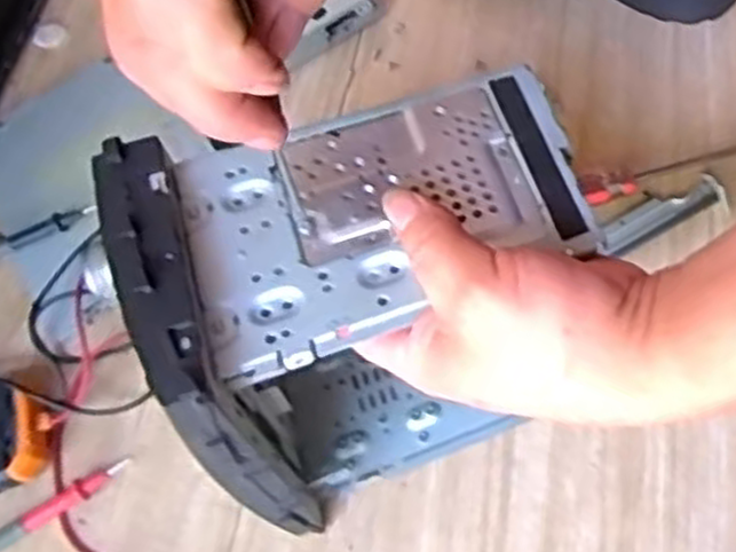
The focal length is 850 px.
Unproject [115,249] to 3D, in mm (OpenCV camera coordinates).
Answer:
(-86, -12, 330)

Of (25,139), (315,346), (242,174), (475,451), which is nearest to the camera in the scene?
(315,346)

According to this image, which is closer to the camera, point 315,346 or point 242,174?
point 315,346

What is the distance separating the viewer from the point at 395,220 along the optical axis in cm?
32.4

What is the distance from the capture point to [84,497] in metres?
0.525

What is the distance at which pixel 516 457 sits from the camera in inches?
18.85

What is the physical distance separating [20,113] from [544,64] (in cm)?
36.8

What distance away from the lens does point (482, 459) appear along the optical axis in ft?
1.586

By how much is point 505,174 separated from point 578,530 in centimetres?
21.8

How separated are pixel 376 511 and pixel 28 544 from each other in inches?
7.29

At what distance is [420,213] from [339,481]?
20.6cm

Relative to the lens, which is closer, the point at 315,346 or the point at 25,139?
the point at 315,346

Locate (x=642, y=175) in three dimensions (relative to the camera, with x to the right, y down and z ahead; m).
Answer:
(0.174, -0.062, 0.511)

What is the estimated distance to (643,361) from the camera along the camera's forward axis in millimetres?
268

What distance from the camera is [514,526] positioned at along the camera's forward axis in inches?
18.40

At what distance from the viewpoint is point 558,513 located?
46.3 cm

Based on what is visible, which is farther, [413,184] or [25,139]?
[25,139]

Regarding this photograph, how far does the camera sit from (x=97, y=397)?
539mm

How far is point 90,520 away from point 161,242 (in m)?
0.250

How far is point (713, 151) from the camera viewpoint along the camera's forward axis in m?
0.517

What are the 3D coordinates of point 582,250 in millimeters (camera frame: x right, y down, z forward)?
(84, -10, 322)

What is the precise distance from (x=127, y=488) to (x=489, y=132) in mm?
303

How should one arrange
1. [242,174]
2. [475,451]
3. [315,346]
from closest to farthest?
1. [315,346]
2. [242,174]
3. [475,451]
